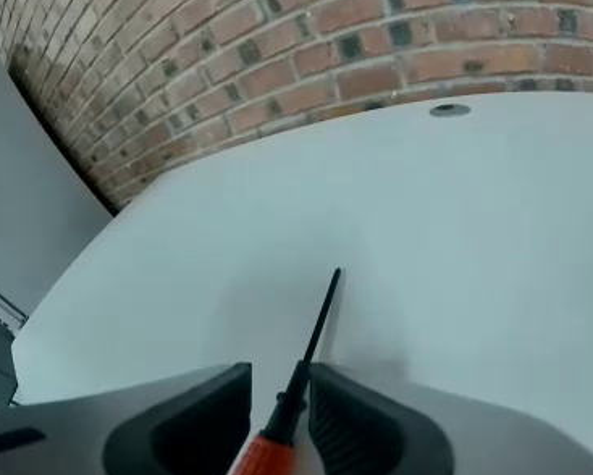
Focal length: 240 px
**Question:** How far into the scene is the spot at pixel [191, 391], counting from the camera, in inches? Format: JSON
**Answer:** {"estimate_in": 2.8}

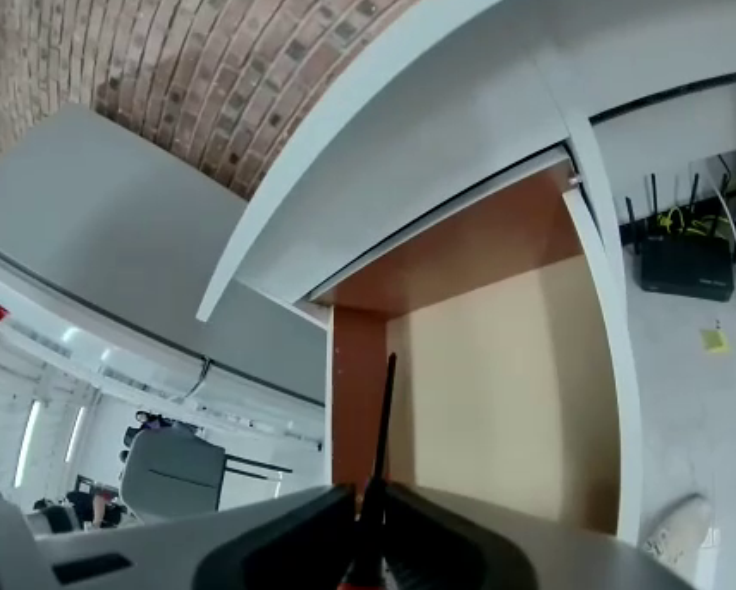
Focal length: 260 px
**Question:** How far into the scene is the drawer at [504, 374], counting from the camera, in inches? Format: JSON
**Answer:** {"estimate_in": 9.6}

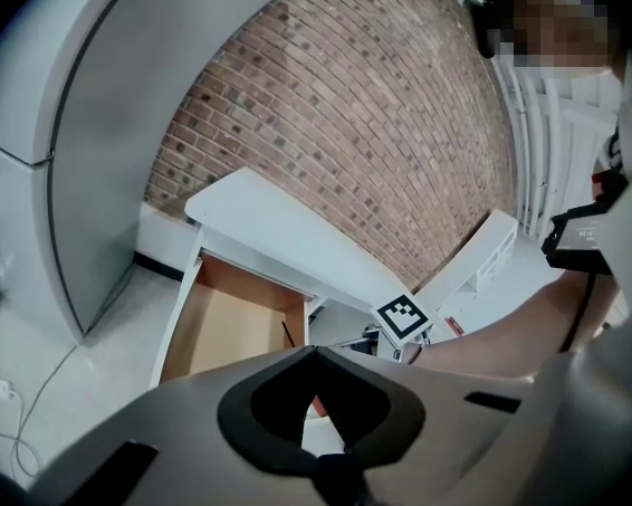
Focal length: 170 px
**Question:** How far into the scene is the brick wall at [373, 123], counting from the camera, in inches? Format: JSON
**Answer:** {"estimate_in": 27.8}

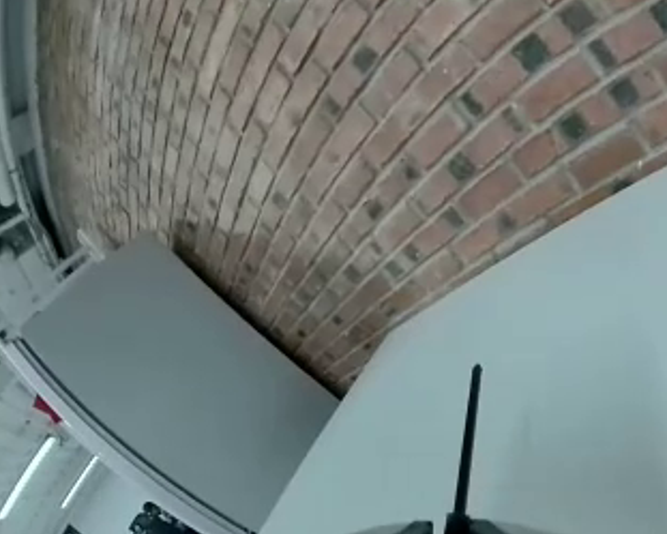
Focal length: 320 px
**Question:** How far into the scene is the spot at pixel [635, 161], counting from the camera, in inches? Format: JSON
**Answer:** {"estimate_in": 13.4}

